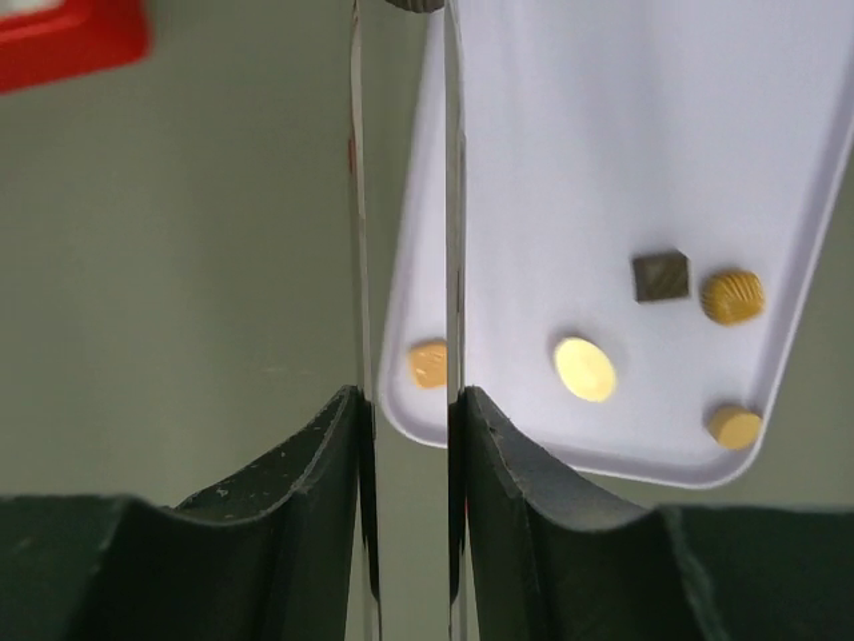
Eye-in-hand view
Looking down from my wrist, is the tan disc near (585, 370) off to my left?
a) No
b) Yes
a
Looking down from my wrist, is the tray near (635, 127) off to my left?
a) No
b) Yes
a
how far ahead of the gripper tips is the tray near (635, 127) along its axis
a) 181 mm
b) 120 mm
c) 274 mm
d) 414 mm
a
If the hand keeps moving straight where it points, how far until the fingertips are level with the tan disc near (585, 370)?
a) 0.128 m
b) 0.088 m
b
